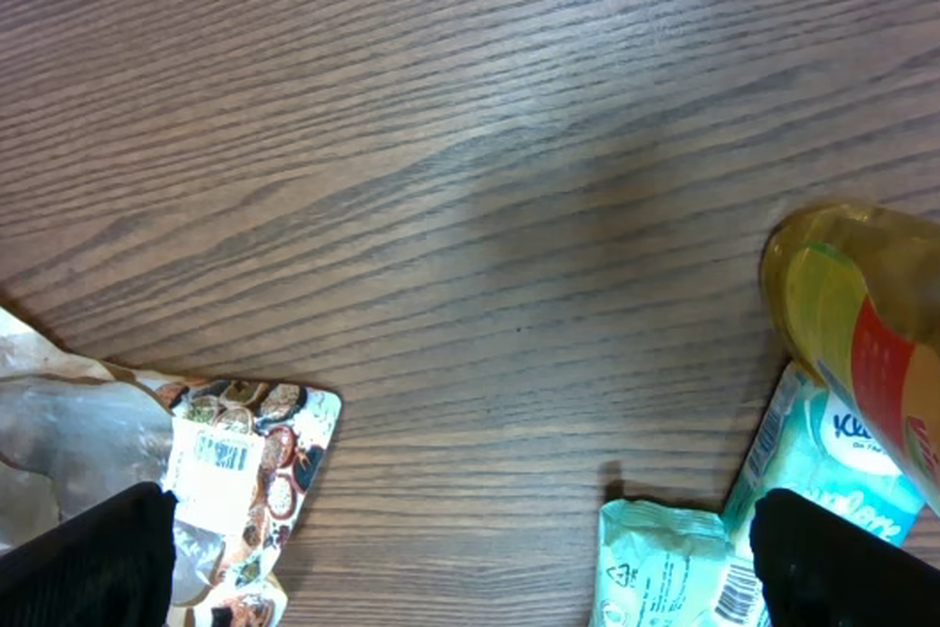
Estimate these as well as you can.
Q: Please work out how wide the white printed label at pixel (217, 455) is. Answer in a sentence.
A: The physical width of the white printed label at pixel (217, 455) comes out to 4.0 cm.
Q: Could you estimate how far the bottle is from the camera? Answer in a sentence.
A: The z-distance from the camera to the bottle is 11.6 cm.
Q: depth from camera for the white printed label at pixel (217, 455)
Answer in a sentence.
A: The distance from the camera to the white printed label at pixel (217, 455) comes out to 25.0 cm.
